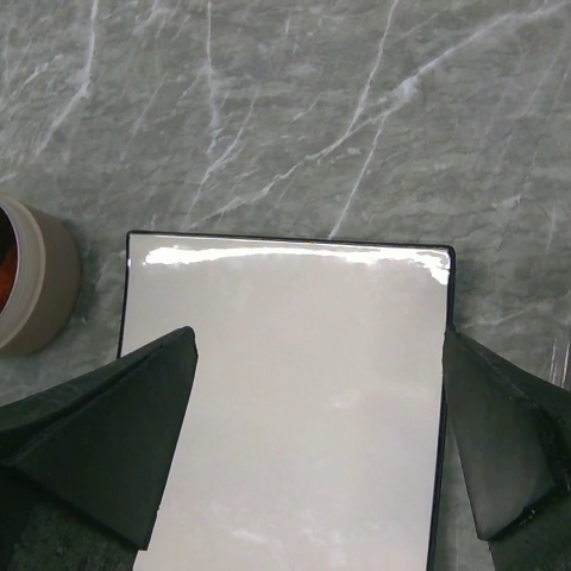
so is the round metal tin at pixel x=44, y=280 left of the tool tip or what yep
